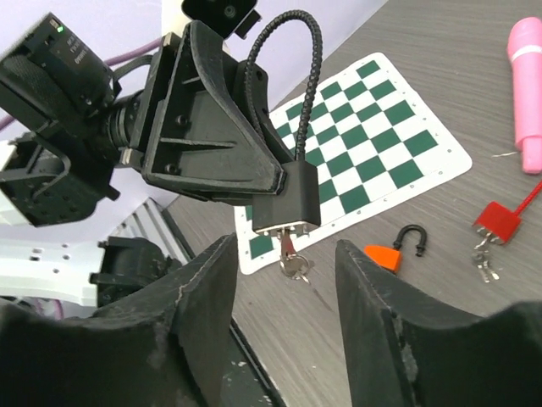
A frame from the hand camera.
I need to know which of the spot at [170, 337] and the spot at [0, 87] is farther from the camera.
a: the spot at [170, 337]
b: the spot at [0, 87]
b
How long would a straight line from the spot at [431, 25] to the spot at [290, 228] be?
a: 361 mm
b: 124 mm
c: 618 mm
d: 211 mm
c
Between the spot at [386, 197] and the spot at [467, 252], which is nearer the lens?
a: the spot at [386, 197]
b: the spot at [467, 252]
b
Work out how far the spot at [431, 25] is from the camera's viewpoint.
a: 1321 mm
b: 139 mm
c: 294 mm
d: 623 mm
d
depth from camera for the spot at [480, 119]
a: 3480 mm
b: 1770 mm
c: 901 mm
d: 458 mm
d
